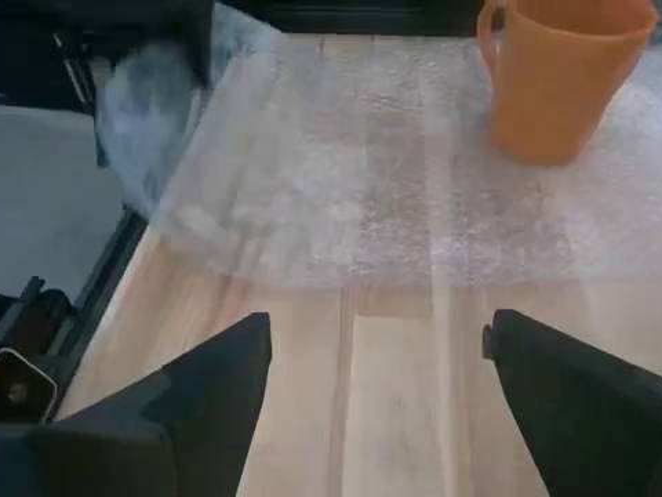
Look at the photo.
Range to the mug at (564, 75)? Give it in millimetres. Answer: Approx. 278 millimetres
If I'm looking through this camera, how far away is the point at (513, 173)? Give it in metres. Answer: Approx. 0.336 metres
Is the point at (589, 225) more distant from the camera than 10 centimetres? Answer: Yes
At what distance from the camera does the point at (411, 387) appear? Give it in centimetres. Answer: Approx. 22.5 centimetres
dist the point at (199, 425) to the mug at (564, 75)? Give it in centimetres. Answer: Approx. 30.2 centimetres
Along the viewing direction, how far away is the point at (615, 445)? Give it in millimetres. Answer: Approx. 65 millimetres
